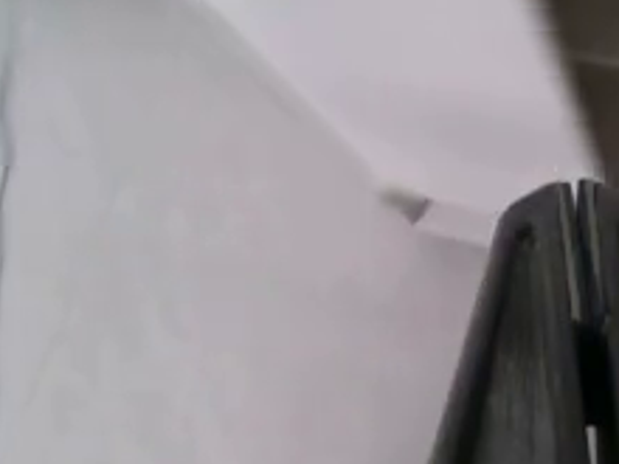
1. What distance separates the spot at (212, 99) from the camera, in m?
1.34
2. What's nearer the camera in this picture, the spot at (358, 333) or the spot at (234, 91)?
spot at (358, 333)
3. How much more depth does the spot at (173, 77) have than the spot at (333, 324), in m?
0.22
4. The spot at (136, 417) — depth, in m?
1.24
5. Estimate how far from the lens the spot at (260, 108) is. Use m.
1.30
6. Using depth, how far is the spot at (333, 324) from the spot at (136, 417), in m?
0.29
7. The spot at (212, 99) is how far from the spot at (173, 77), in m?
0.08
